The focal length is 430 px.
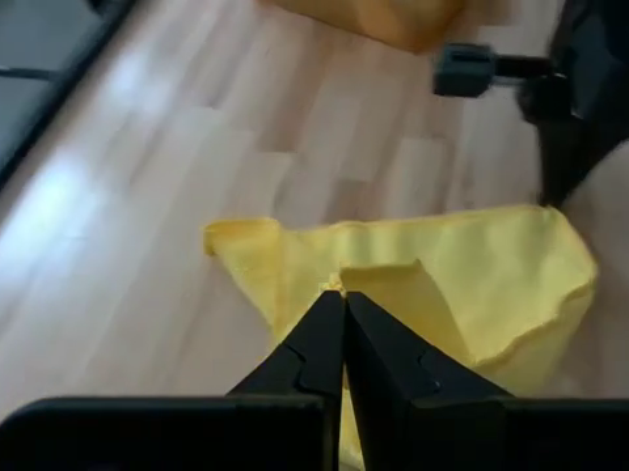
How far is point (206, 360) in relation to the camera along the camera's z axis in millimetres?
294

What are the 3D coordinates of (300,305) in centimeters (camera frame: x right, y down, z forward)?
(-0.9, 4.8, 28.9)

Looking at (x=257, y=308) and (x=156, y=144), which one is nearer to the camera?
(x=257, y=308)

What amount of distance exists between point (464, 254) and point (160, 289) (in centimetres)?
22.7

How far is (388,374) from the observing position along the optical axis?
0.066 meters

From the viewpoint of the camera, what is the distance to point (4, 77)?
2178mm

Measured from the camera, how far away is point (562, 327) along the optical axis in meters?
0.257

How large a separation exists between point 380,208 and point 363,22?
20.5 centimetres

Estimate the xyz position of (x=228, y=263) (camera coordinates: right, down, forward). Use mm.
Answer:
(-62, 21, 308)

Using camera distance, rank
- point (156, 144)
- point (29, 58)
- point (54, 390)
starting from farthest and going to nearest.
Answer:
1. point (29, 58)
2. point (156, 144)
3. point (54, 390)

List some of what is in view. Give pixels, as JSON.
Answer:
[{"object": "towel", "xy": [376, 283]}]

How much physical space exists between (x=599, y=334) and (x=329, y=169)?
0.220 m

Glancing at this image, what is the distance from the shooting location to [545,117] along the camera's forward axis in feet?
0.806

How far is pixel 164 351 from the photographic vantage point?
30.3 cm

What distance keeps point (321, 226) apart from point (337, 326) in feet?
0.809

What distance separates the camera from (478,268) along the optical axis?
0.284 meters

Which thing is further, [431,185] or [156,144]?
[156,144]

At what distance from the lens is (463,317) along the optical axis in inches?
10.72
